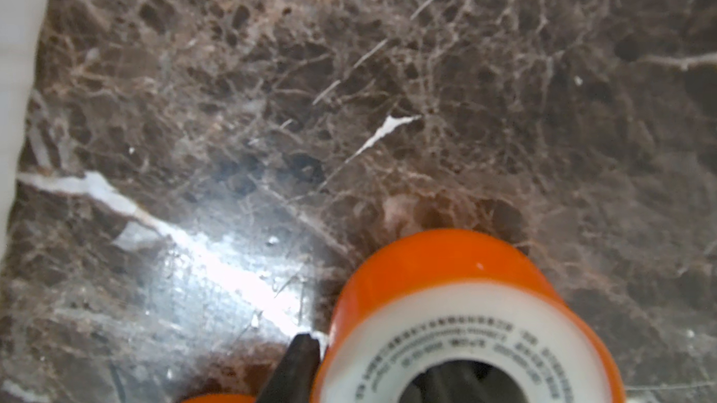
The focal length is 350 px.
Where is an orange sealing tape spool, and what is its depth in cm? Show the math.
Position in the image: (449, 296)
Endpoints: (329, 346), (604, 346)
Apparent size = 604 - 329 = 275 px
Physical size: about 6.0 cm
Depth = focal length * physical size / apparent size = 350 * 6.0 / 275 = 7.6 cm
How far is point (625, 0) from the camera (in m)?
0.084
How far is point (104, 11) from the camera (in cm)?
8.9
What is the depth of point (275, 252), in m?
0.100
